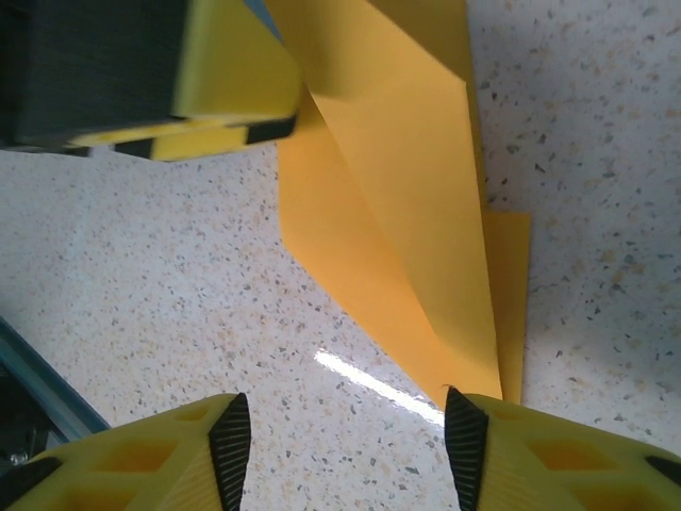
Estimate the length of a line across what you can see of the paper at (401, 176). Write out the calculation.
Physical size ≈ 12.7 cm
Opposite edges: (393, 23), (413, 378)
Size in the image = sqrt((413 - 393)^2 + (378 - 23)^2) = 356 px
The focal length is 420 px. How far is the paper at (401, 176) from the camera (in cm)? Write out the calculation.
Distance from the camera = focal length * physical size / size in the image = 420 * 12.7 / 356 = 15.0 cm
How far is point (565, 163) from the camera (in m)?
0.140
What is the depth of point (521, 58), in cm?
14.7
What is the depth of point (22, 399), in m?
0.349
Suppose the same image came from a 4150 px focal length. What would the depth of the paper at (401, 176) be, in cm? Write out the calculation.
Distance from the camera = focal length * physical size / size in the image = 4150 * 12.7 / 356 = 148.0 cm
